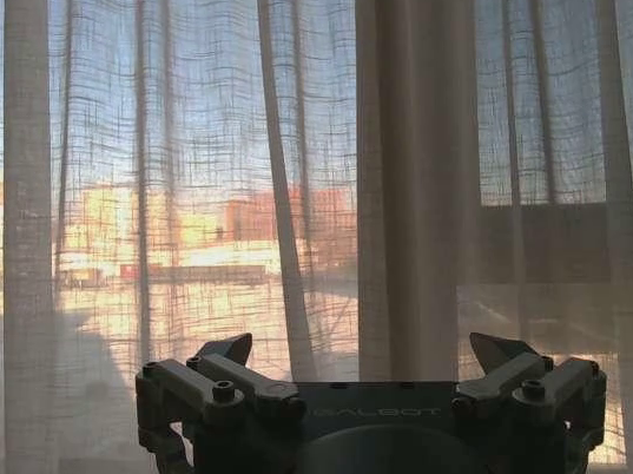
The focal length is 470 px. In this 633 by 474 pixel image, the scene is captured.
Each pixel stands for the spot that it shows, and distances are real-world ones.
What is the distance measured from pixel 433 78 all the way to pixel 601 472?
1607 mm

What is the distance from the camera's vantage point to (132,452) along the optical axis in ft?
6.126

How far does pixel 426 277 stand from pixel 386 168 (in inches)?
18.58

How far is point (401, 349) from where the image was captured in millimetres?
1814

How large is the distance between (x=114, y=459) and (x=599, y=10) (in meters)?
2.631

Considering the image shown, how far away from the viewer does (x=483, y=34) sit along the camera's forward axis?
180.2 centimetres

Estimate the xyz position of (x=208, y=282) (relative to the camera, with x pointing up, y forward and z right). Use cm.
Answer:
(-19.4, 201.2, -46.1)

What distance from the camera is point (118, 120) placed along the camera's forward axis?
2.047 m

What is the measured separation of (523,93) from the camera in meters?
1.767

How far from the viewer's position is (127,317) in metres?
1.991

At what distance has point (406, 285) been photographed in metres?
1.826

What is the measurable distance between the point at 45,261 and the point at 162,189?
0.564 meters

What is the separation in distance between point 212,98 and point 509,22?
1267 mm

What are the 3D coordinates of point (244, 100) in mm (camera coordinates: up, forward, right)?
(594, 2041, -312)

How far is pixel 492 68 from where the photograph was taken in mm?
1795

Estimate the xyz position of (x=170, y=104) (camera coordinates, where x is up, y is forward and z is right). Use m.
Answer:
(0.580, 2.058, -0.637)

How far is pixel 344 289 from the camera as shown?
191.2 centimetres

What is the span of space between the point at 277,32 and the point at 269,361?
4.625 feet
